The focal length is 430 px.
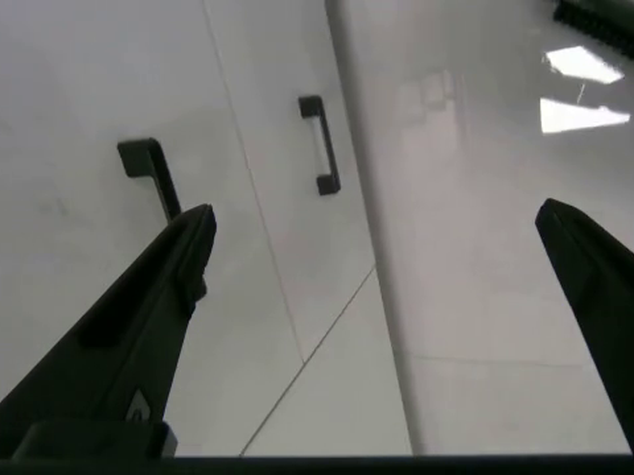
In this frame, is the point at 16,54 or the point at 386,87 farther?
the point at 386,87

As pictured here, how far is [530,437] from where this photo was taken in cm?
69.0

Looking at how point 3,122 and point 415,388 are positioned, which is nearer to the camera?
point 3,122

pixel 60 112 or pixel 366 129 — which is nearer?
pixel 60 112

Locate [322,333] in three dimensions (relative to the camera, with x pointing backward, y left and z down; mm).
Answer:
(-410, -6, 91)

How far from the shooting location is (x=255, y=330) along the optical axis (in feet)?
1.095

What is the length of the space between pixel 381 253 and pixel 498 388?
335mm

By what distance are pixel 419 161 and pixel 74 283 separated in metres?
0.477

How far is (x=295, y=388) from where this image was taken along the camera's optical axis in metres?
0.370

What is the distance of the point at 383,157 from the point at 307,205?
21.6 cm

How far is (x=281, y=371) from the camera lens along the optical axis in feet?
1.173

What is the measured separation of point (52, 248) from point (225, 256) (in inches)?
4.54

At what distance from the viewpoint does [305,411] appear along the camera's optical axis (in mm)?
382

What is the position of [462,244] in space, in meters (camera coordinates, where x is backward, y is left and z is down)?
(-0.631, -0.217, 0.011)

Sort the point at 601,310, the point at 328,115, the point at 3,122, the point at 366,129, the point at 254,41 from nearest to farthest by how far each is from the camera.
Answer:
the point at 601,310, the point at 3,122, the point at 254,41, the point at 328,115, the point at 366,129

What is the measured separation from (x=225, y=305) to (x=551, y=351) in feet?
1.801

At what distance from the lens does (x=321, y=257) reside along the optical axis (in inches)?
16.44

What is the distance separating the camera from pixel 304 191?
39.7cm

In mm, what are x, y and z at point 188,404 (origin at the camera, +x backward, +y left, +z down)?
(-275, 80, 104)

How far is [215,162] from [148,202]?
0.064 metres

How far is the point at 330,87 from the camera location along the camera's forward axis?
17.44 inches

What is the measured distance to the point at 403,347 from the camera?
25.06 inches

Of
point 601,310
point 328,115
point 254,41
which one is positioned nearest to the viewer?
point 601,310
